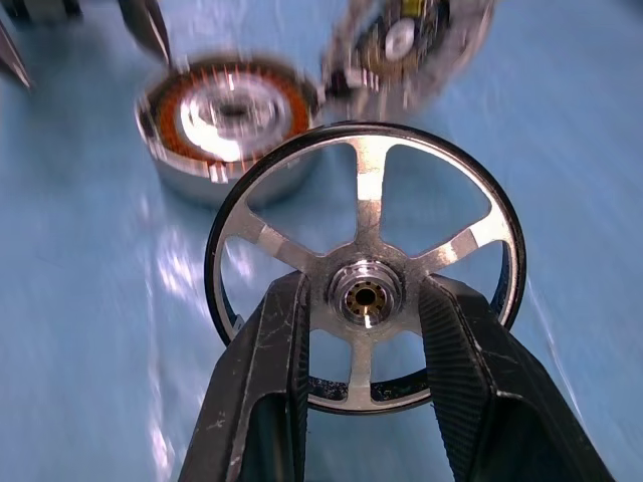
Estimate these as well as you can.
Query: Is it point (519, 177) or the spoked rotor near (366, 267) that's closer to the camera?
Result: the spoked rotor near (366, 267)
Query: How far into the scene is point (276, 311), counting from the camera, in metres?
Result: ~0.076 m
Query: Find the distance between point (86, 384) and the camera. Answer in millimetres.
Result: ~166 mm
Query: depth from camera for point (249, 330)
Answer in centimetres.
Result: ~7.3 cm
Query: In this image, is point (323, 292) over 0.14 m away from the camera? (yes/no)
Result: no
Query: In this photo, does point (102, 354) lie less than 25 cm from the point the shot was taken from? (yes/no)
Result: yes
